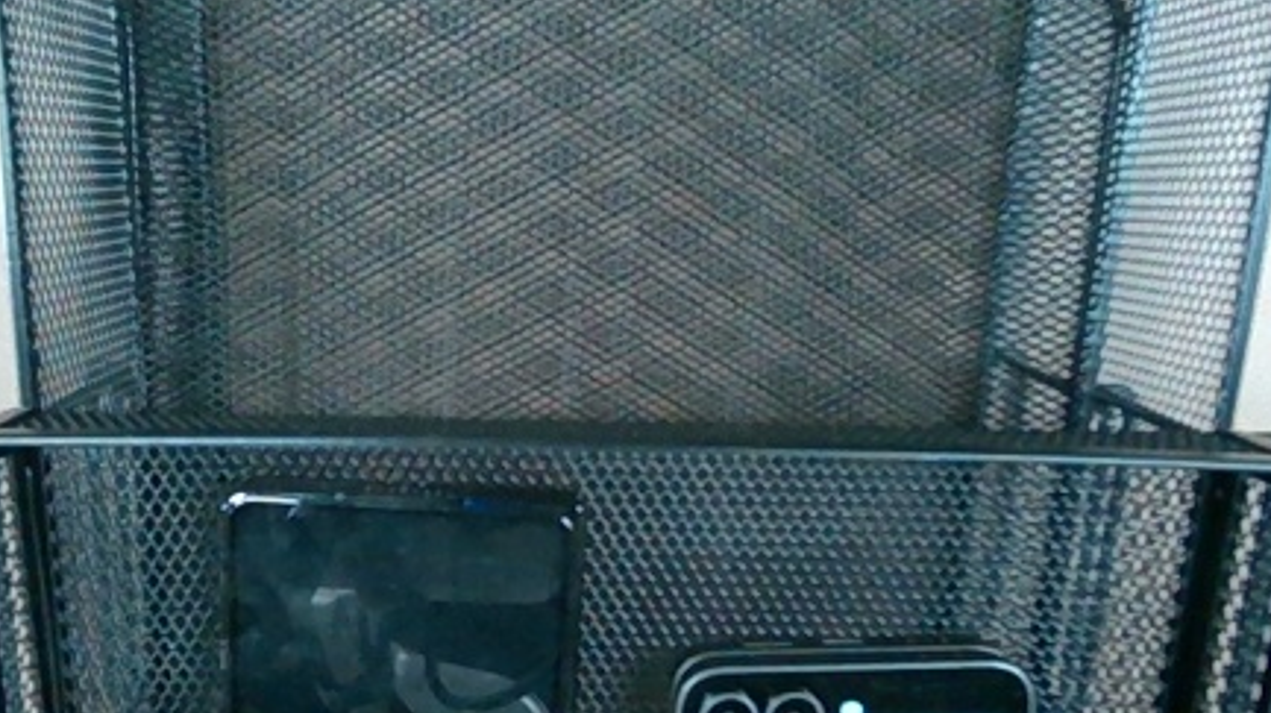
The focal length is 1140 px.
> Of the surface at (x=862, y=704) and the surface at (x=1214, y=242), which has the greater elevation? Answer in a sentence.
The surface at (x=862, y=704) is higher.
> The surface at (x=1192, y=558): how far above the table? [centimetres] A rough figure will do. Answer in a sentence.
It's 13 centimeters up.
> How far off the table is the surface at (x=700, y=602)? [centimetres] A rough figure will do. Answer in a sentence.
It's 12 centimeters up.
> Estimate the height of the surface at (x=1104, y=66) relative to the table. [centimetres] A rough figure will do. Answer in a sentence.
It's 6 centimeters up.
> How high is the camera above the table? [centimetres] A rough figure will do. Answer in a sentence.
The camera is at 35 centimeters.
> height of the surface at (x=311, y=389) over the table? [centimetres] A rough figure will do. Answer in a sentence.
Its height is 0 centimeters.
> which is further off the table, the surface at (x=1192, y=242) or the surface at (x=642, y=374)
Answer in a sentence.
It's the surface at (x=1192, y=242).
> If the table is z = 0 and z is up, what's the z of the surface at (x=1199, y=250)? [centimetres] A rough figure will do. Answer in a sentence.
It's 11 centimeters up.
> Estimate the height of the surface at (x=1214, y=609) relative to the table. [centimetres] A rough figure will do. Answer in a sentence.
It's 13 centimeters up.
